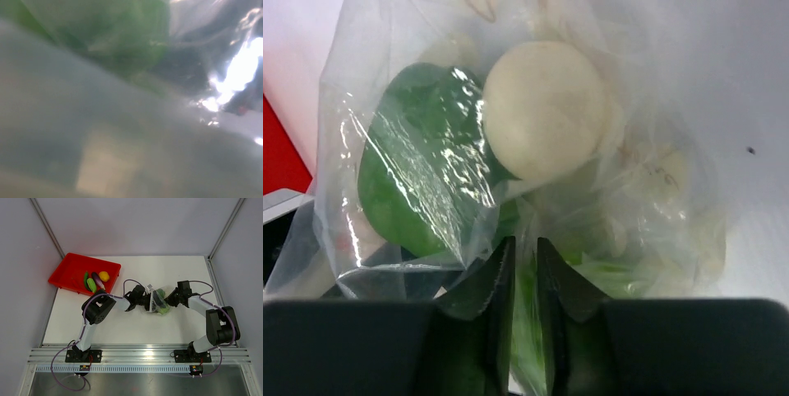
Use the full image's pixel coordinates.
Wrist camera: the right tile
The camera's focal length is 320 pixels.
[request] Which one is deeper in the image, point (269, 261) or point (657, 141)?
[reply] Point (269, 261).
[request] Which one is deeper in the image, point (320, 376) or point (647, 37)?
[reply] Point (647, 37).
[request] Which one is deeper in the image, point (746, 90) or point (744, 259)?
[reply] Point (744, 259).
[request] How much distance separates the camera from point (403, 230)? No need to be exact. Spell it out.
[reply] One hundred twenty-nine millimetres.
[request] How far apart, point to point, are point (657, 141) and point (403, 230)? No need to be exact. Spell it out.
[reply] One hundred ten millimetres.
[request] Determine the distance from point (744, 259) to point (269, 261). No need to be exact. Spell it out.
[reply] Two hundred twenty-six millimetres.
